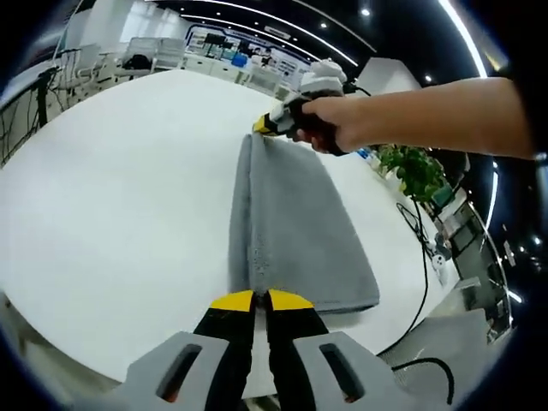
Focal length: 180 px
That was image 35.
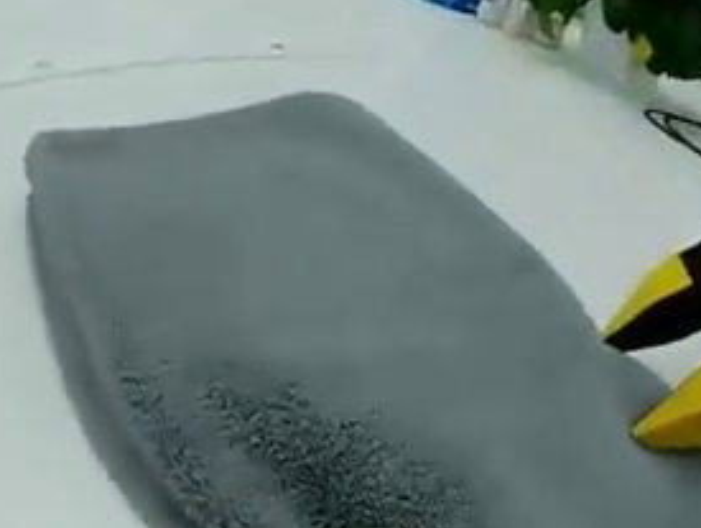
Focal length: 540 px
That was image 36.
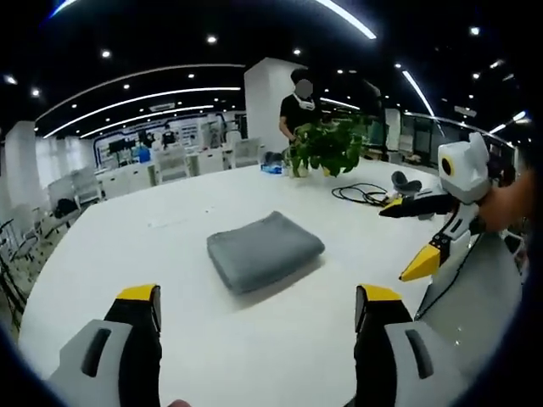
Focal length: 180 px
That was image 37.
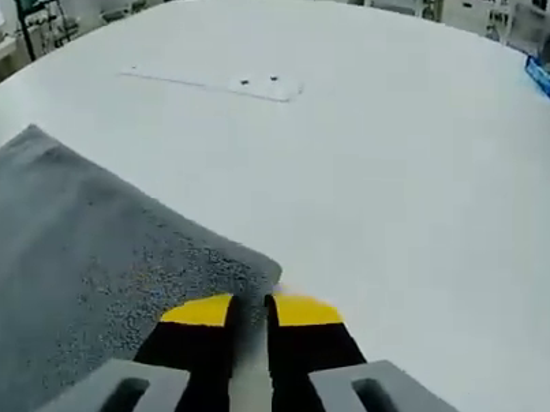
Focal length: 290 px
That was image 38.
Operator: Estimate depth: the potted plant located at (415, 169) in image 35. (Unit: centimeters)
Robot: Measured from the camera, the potted plant located at (415, 169) in image 35 is 60.4 cm away.
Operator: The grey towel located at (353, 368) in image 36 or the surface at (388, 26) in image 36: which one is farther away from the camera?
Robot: Ranking the grey towel located at (353, 368) in image 36 and the surface at (388, 26) in image 36 by depth, the farther comes out as the surface at (388, 26) in image 36.
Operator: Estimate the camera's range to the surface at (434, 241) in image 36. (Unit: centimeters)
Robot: The surface at (434, 241) in image 36 lies at roughly 22.4 cm from the camera.
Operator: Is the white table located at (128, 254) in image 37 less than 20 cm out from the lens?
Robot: no
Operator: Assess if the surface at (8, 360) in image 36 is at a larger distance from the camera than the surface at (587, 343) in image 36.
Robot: no
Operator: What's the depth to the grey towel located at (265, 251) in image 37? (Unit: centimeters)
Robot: The scene depth at the grey towel located at (265, 251) in image 37 is 31.7 cm.
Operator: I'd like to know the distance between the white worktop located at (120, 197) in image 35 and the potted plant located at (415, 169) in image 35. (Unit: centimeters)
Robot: Going straight from the white worktop located at (120, 197) in image 35 to the potted plant located at (415, 169) in image 35 covers 95.2 cm.
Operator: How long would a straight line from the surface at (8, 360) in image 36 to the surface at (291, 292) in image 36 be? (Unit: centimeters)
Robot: The distance separating the surface at (8, 360) in image 36 and the surface at (291, 292) in image 36 is roughly 10.0 cm.
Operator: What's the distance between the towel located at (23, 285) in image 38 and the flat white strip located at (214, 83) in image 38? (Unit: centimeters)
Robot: The towel located at (23, 285) in image 38 and the flat white strip located at (214, 83) in image 38 sit about 28.1 cm from each other.
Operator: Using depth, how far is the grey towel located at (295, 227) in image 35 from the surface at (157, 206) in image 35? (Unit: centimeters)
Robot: Measured in 3D, the distance from the grey towel located at (295, 227) in image 35 to the surface at (157, 206) in image 35 is 15.1 cm.
